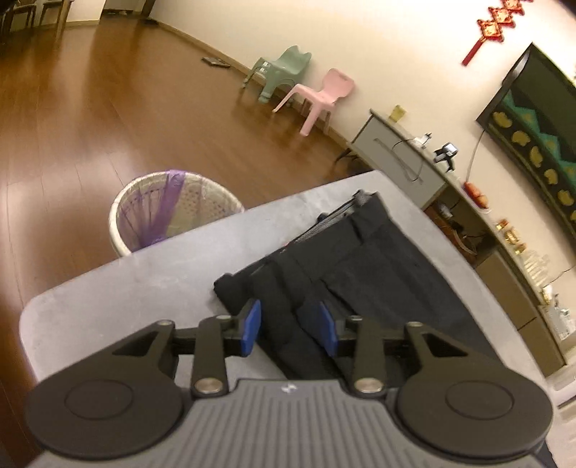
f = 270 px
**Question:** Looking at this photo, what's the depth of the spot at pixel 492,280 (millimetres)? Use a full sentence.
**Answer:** Measured from the camera, the spot at pixel 492,280 is 1267 millimetres away.

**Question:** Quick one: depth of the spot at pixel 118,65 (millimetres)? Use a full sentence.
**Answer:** The camera is separated from the spot at pixel 118,65 by 1278 millimetres.

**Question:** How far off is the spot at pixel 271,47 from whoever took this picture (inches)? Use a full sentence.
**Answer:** The z-distance from the camera to the spot at pixel 271,47 is 77.5 inches.

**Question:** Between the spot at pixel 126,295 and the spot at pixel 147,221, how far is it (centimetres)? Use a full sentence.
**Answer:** The real-world distance between the spot at pixel 147,221 and the spot at pixel 126,295 is approximately 41.0 centimetres.

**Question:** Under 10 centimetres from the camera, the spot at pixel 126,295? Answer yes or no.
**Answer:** No.

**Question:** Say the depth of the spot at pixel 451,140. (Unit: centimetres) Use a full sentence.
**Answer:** The spot at pixel 451,140 lies at roughly 146.5 centimetres from the camera.

